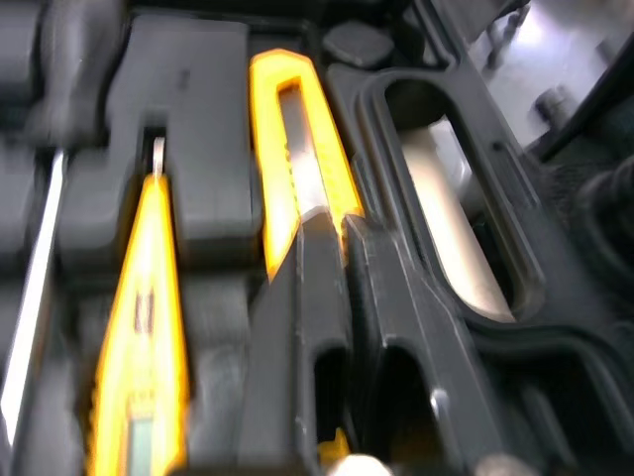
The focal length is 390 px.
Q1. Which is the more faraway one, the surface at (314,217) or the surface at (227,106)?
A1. The surface at (227,106) lies farther out.

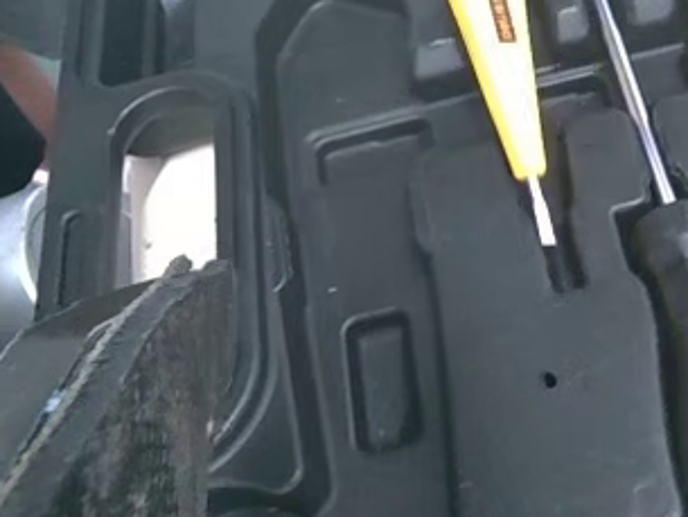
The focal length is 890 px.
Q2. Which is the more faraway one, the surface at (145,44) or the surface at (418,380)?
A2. The surface at (145,44) lies farther out.

